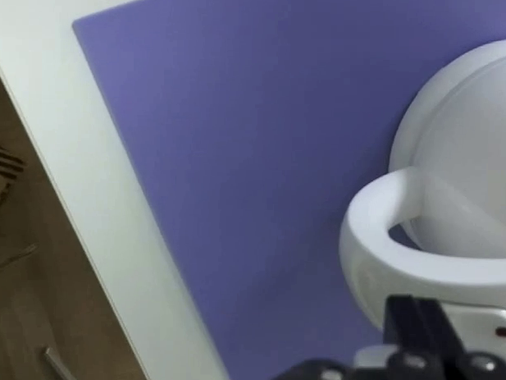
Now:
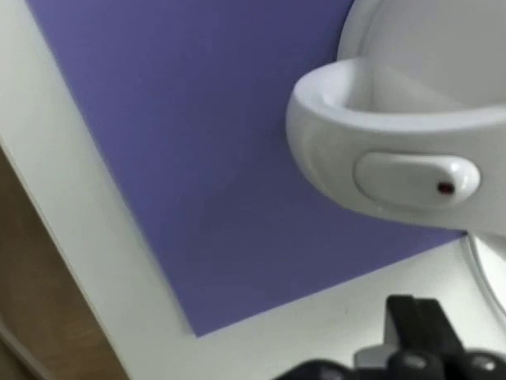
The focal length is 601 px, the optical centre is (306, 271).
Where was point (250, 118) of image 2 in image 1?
[305, 212]
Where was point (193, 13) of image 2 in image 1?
[256, 120]
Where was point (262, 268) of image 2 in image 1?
[310, 348]
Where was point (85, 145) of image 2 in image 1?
[151, 234]
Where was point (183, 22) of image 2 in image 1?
[246, 128]
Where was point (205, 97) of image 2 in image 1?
[263, 193]
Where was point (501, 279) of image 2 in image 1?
out of view
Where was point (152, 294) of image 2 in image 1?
[205, 368]
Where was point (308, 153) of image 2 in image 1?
[359, 283]
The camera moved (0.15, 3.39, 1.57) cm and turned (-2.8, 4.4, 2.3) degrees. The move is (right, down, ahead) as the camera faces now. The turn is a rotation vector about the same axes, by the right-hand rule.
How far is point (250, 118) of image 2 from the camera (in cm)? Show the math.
Match in image 1: (305, 212)
Lens distortion: small
Corrected for the turn = (305, 212) rotated by (2.8, -4.4, -2.3) degrees = (256, 183)
Parallax in y = 183 - 118 = 65 px
Pixels from centre = 183 - 271 = -88 px
Depth = (focal length × move down - pixels from centre × move ahead) / parallax = (601 × 3.39 - (-88) × 1.57) / 65 = (2037.39 - (-138.16)) / 65 = 2175.55 / 65 = 33.5 cm
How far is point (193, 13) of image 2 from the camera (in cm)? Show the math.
Match in image 1: (256, 120)
Lens distortion: small
Corrected for the turn = (256, 120) rotated by (2.8, -4.4, -2.3) degrees = (201, 90)
Parallax in y = 90 - 13 = 77 px
Pixels from centre = 90 - 271 = -181 px
Depth = (focal length × move down - pixels from centre × move ahead) / parallax = (601 × 3.39 - (-181) × 1.57) / 77 = (2037.39 - (-284.17)) / 77 = 2321.56 / 77 = 30.2 cm
